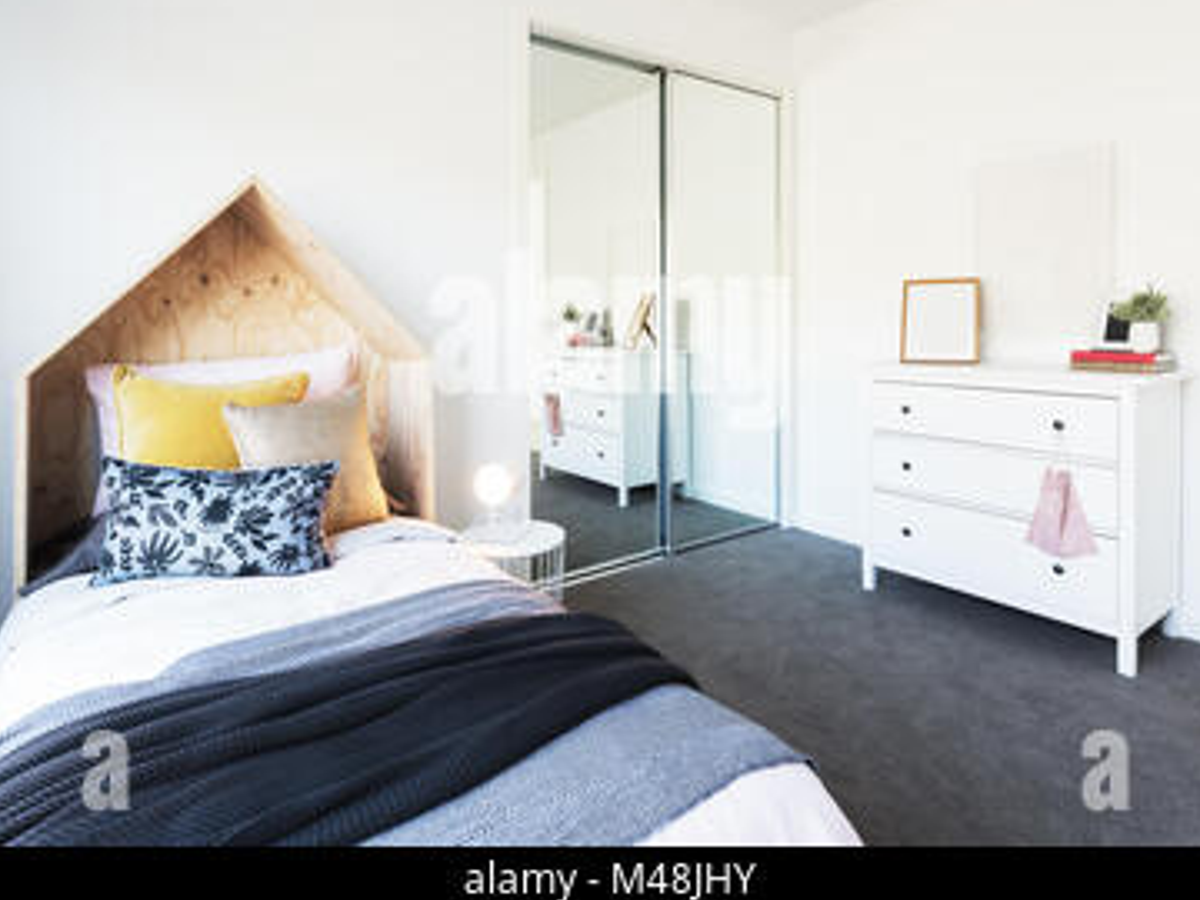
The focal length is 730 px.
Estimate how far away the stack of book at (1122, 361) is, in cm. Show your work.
Opposite edges: (1069, 358), (1176, 362)
Real size ≈ 37.4 cm
Apparent size = √((1176 − 1069)² + (362 − 358)²) = 107 px
Distance from the camera = focal length × real size ÷ apparent size = 730 × 37.4 ÷ 107 = 255.2 cm
